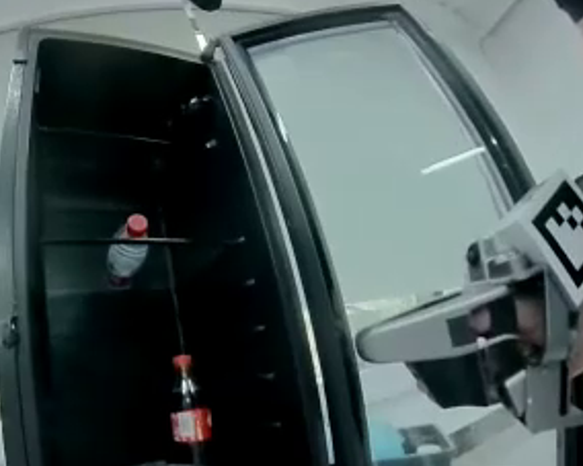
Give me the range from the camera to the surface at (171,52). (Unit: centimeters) The depth is 55.6 centimeters.
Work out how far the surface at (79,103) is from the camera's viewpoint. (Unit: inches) 19.7 inches from the camera.
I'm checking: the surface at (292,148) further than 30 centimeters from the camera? Yes.
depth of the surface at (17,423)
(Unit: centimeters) Close to 15.9 centimeters.
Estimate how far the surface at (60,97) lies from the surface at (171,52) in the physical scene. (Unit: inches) Close to 9.0 inches.
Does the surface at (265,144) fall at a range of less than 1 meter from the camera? Yes.
